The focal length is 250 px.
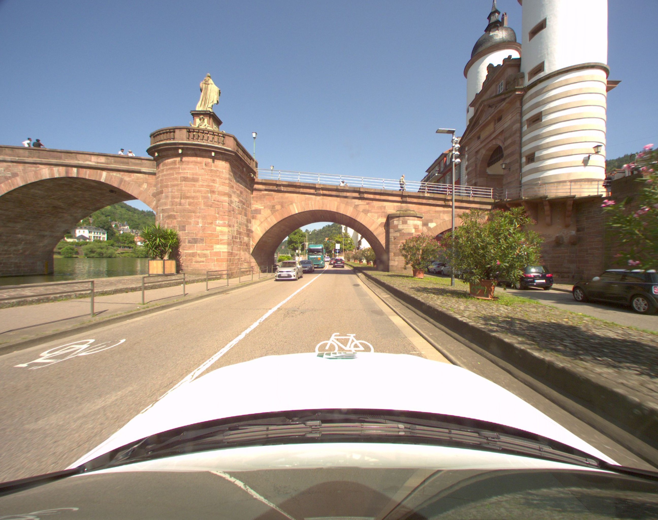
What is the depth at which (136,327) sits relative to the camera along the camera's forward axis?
226 inches

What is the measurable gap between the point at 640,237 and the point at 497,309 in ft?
11.2

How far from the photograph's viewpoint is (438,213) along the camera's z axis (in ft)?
67.3

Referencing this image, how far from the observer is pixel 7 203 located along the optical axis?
22.6 m

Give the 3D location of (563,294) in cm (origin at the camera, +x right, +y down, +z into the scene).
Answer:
(1142, 178, 1221)

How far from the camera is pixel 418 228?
19705mm

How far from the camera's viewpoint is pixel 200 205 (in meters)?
16.1

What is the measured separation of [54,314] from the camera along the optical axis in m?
6.16

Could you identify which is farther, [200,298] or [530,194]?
[530,194]

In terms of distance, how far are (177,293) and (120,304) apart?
8.53 ft

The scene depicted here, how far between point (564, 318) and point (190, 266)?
1787 cm

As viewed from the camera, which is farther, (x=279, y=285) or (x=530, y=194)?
(x=530, y=194)

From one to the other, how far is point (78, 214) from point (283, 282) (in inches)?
1180

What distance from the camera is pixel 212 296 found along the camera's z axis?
10.3 metres

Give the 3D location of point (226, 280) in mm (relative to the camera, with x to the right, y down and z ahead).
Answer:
(-6981, 1437, 15985)

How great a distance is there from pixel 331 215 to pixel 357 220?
3350 millimetres

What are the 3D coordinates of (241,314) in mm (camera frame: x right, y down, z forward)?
(-2617, 1551, 6967)

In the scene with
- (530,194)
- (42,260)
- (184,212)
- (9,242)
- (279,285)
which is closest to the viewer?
(279,285)

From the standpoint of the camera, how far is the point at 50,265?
31.2 m

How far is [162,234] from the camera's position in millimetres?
14642

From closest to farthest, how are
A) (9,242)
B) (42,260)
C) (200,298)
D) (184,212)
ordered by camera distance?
(200,298)
(184,212)
(9,242)
(42,260)

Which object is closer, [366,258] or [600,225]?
[600,225]

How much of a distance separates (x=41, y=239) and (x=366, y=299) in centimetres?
3911
